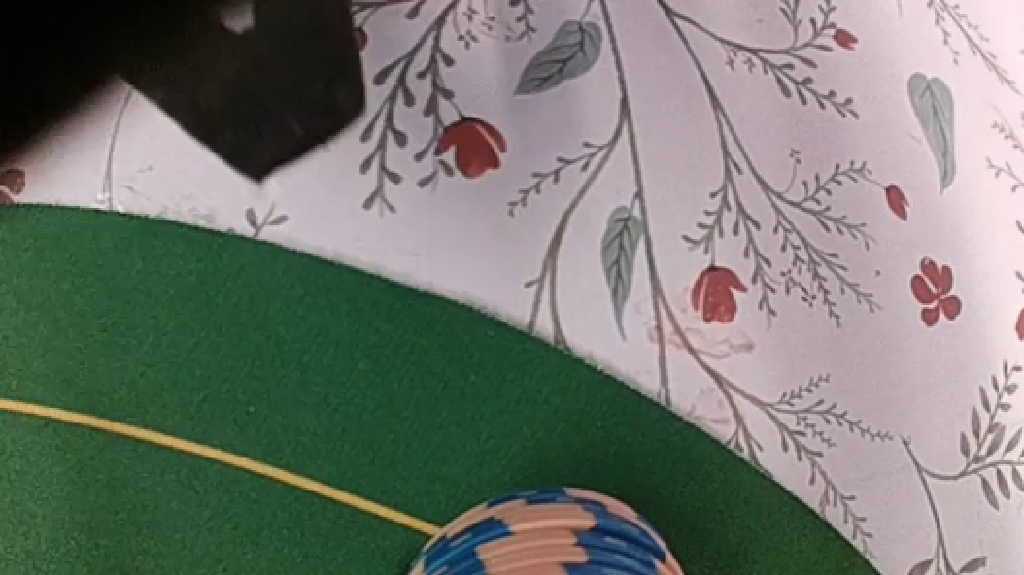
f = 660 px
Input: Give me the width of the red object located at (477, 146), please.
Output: 1.1 cm.
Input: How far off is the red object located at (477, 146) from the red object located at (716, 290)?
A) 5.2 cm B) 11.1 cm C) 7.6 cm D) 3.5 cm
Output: A
